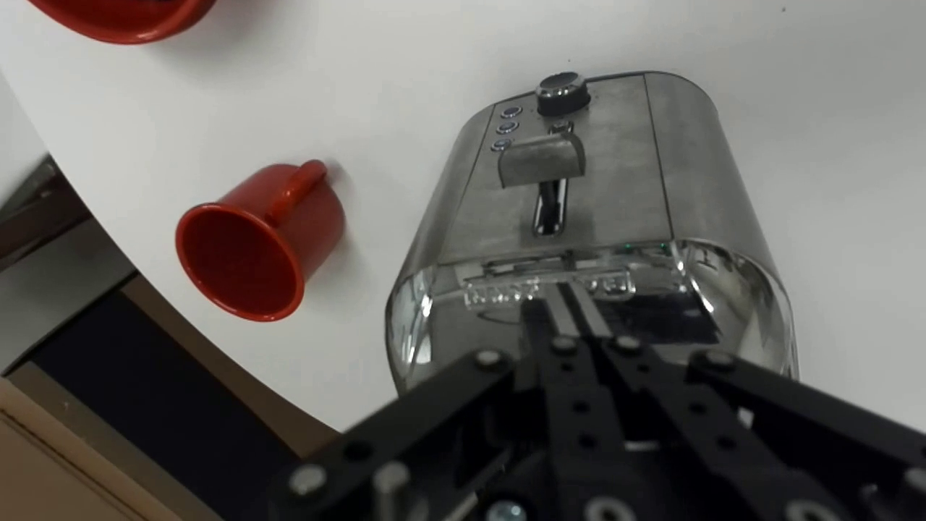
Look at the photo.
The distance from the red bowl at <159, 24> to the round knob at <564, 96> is 22.6cm.
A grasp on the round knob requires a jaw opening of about 2.5cm.
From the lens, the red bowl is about 29.5cm away.
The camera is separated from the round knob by 26.5cm.
